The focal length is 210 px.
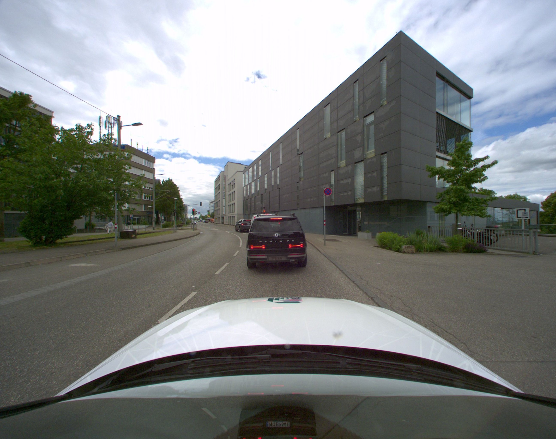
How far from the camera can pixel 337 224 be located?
21.3m

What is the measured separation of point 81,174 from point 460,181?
723 inches

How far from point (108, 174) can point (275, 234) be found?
38.0ft

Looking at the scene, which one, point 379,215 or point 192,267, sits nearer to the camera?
point 192,267

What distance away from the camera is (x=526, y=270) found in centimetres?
593

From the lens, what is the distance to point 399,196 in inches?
514

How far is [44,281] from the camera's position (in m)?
5.63

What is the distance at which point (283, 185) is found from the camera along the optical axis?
94.2 feet

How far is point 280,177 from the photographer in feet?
97.2

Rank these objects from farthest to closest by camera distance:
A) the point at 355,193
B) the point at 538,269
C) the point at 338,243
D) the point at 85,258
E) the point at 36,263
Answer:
the point at 355,193
the point at 338,243
the point at 85,258
the point at 36,263
the point at 538,269

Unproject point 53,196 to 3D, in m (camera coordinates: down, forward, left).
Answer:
(-1.00, 9.68, 10.61)

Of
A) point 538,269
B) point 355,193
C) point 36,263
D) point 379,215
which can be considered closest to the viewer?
point 538,269

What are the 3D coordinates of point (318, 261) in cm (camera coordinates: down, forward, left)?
(152, 742, -129)

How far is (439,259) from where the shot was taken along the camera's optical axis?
7653 mm

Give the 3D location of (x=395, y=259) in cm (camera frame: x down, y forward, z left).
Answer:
(145, 746, -408)

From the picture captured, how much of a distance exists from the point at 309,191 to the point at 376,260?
627 inches

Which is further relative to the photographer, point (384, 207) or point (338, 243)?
point (384, 207)

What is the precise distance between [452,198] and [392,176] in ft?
14.1

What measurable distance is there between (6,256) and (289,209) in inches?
882

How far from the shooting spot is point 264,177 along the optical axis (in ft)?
117

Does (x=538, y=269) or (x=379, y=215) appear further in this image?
(x=379, y=215)

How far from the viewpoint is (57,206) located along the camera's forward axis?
1105 cm

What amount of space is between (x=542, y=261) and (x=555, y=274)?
276cm
